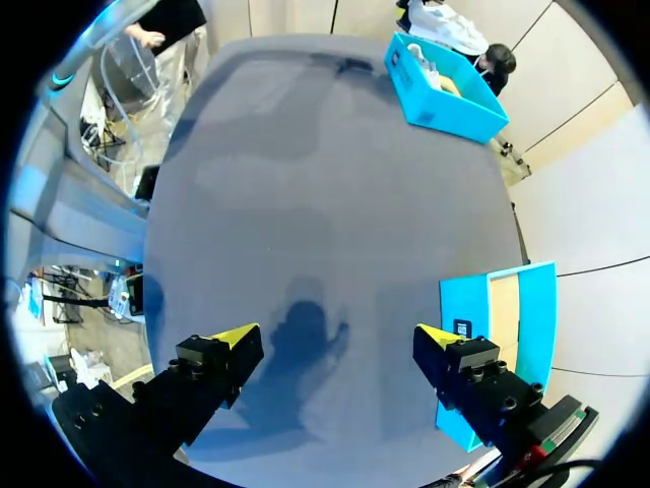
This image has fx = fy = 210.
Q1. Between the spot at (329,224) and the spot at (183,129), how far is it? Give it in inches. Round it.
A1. 19 inches.

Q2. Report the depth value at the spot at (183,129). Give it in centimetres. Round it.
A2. 39 centimetres.

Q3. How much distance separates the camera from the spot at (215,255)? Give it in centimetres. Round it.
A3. 36 centimetres.

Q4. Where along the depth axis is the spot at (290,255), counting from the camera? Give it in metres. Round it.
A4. 0.38 metres.

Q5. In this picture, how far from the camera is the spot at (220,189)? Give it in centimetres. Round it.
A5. 38 centimetres.

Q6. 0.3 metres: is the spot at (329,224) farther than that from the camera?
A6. Yes.

